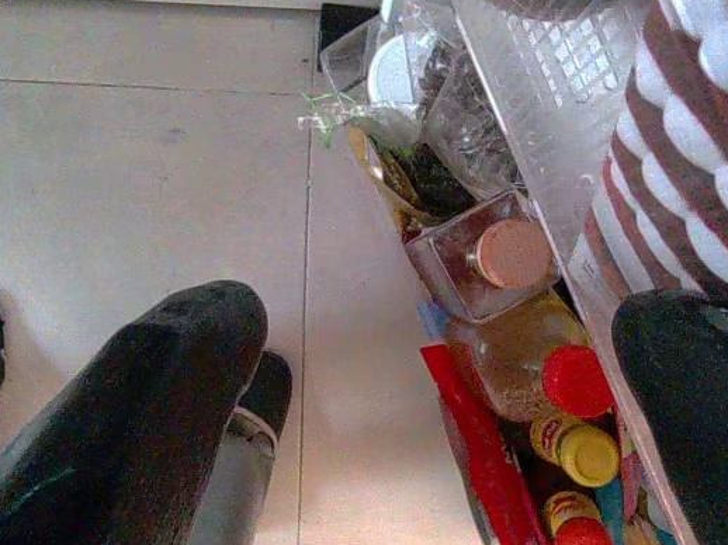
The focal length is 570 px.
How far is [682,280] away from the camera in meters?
0.103

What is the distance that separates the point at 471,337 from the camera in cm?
36.5

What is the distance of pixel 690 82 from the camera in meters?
0.081

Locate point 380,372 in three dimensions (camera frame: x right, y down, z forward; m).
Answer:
(0.019, 0.115, 0.661)

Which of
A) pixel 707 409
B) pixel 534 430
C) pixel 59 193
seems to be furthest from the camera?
pixel 59 193

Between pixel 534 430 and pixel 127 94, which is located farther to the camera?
pixel 127 94

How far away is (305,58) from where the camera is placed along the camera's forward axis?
2.159 ft

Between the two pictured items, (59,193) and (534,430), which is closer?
(534,430)

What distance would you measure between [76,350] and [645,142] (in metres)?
0.662

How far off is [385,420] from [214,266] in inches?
10.36

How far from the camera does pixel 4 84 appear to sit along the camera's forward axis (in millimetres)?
634

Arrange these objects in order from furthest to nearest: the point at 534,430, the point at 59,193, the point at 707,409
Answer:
the point at 59,193 → the point at 534,430 → the point at 707,409

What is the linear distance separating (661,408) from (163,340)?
0.238 feet

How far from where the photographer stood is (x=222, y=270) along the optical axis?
65.1 centimetres

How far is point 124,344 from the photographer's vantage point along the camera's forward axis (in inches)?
2.91

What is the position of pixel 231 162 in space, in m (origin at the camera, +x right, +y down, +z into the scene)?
(-0.150, -0.126, 0.649)

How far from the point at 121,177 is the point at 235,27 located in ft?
0.699

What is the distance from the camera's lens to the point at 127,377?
0.224 ft

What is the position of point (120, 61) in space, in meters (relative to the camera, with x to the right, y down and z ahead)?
(-0.273, -0.238, 0.642)

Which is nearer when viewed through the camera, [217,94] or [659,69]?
[659,69]

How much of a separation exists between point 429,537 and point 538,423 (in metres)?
0.357

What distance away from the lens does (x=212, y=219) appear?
65.1cm

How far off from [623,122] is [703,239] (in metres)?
0.027
